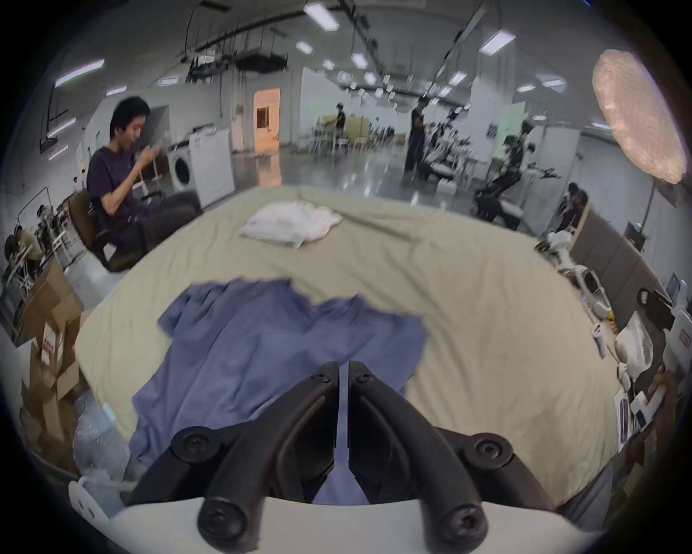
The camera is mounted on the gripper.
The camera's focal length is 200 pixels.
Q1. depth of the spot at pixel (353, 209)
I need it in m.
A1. 0.77 metres

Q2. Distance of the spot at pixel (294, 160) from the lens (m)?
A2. 4.17 metres

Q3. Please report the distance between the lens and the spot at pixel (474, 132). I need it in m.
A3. 3.74 metres

